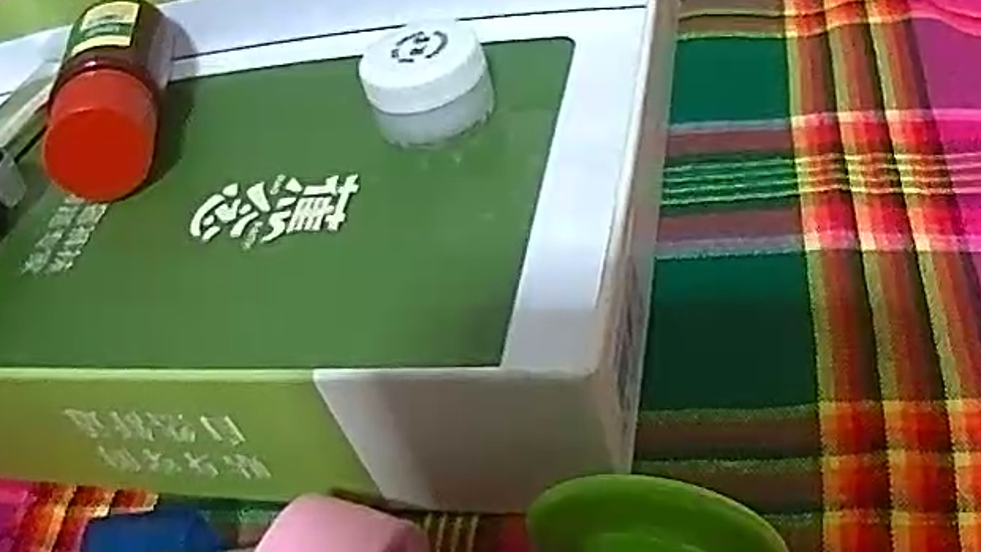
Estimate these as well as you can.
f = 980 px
If a gripper meant to grasp the rightmost of the white cap near (424,84) or the red-capped bottle near (111,97) in the image slipped onto the other one, which did it end up grasping?
Answer: the red-capped bottle
If a vertical line is drawn on the image halfway between the white cap near (424,84) and the red-capped bottle near (111,97), is the white cap near (424,84) to its right or left?
Answer: right
